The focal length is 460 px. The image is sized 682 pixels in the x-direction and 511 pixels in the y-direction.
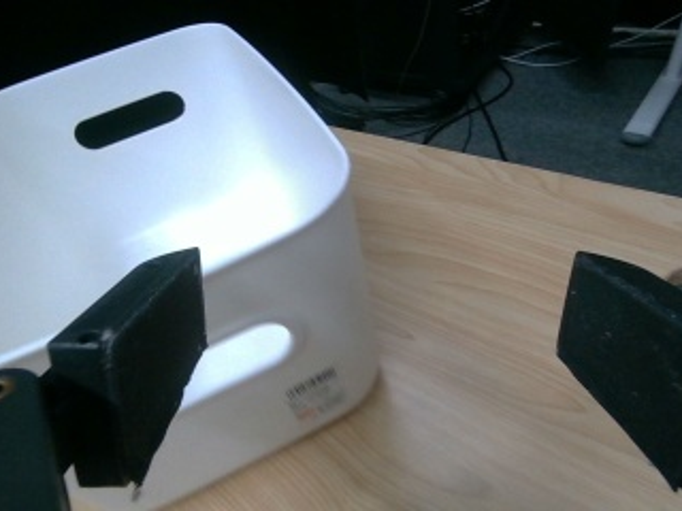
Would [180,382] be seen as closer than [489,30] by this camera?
Yes

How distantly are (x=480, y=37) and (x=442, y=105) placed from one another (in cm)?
34.5

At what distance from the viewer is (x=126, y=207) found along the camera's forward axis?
0.39 meters

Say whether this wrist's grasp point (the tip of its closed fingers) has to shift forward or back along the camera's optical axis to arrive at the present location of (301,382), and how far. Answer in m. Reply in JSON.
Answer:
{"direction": "forward", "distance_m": 0.094}

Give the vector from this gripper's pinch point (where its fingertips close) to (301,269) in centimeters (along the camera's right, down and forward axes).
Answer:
(-2.2, -0.2, 5.1)

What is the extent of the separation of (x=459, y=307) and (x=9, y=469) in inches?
10.71

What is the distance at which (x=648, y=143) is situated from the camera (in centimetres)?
132.0

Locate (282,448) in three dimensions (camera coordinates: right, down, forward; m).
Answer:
(-0.032, 0.105, 0.252)

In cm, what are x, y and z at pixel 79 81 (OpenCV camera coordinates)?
(-18.6, -12.4, 32.6)

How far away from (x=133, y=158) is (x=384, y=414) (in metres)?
0.28

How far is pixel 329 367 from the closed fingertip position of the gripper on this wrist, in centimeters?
10.7

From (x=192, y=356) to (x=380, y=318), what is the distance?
217mm

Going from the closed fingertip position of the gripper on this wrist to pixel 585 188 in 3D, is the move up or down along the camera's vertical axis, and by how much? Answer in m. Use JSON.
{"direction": "up", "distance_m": 0.058}

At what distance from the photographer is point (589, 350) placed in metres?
0.09

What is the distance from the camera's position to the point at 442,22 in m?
1.37

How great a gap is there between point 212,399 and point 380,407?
4.16 inches

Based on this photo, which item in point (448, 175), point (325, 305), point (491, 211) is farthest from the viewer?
point (448, 175)

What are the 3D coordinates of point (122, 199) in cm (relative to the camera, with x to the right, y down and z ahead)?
(-18.1, -4.7, 38.0)

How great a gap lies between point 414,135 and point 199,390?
4.889ft

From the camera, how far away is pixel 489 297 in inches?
11.74

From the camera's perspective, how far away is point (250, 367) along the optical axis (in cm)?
18.8

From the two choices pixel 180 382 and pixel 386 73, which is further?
pixel 386 73

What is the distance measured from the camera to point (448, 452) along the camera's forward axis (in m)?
0.23

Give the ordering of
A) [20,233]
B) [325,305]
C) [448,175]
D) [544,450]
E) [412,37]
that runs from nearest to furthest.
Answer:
[325,305]
[544,450]
[20,233]
[448,175]
[412,37]

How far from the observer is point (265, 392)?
0.20 m

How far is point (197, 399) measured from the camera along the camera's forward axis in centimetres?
18.4

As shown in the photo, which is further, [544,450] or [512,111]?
[512,111]
